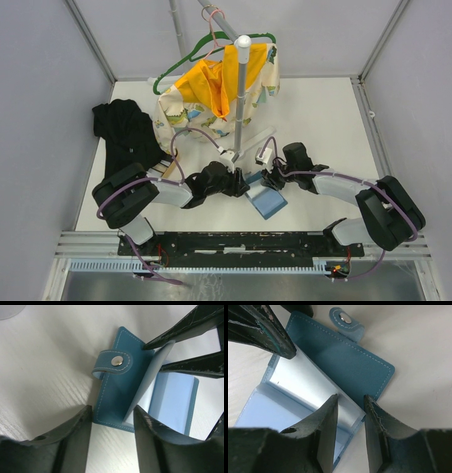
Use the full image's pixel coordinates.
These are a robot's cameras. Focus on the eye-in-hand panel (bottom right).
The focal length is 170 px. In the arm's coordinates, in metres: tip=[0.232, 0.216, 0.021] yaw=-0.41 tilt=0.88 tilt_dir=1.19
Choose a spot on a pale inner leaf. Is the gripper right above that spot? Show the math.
Pale inner leaf: at (304, 387)
Going straight down, the gripper lands at: (350, 396)
Gap right in the picture ≈ -0.044 m
Gap up in the picture ≈ 0.008 m
Picture right, in the arm's axes = (cos(yaw), sin(yaw)) = (cos(-0.41), sin(-0.41)) = (0.917, -0.399)
Picture up, in the arm's axes = (-sin(yaw), cos(yaw)) = (0.399, 0.917)
Move = gap right · picture right + gap up · picture up = -0.044 · (0.917, -0.399) + 0.008 · (0.399, 0.917) = (-0.037, 0.025) m
Target = tip + move = (0.232, 0.216) + (-0.037, 0.025) = (0.195, 0.241) m
Length of the move = √((-0.037)² + 0.025²) = 0.045 m
Lined up (within 0.02 m)? 0.045 ≥ 0.02, so no
